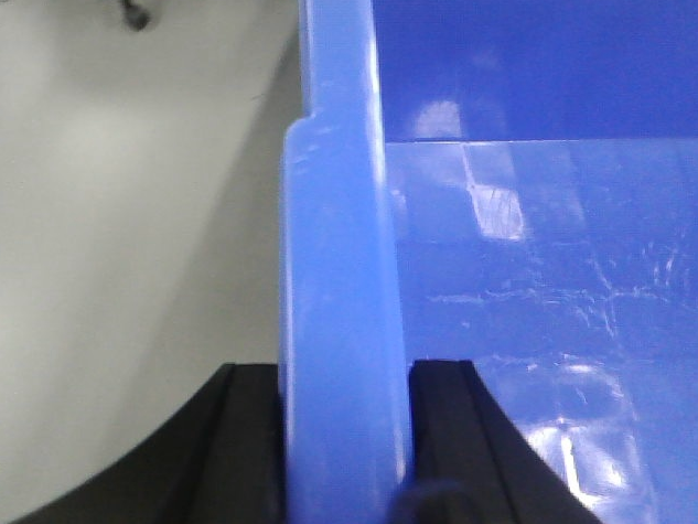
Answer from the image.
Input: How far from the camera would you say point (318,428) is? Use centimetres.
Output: 9.0 centimeters.
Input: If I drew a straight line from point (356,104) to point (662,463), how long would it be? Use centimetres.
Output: 24.7 centimeters.
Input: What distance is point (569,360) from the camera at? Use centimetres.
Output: 26.9 centimeters.
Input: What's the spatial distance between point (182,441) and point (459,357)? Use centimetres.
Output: 20.9 centimeters.
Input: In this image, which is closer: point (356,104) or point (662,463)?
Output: Point (356,104).
